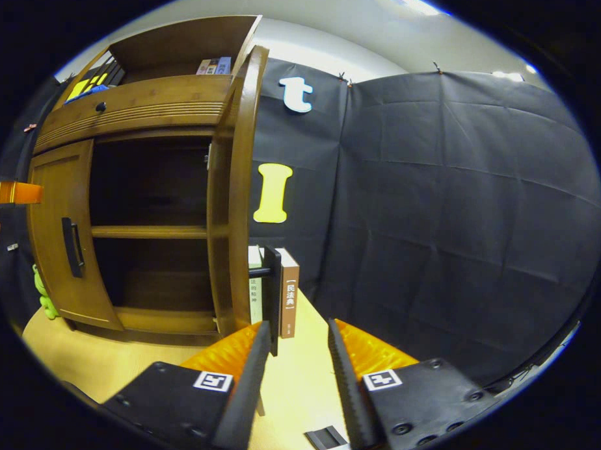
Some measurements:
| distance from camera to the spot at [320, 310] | 1.219 meters |
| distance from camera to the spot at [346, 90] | 1.067 meters |
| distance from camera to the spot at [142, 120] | 0.262 meters |
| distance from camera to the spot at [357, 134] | 1.018 meters |
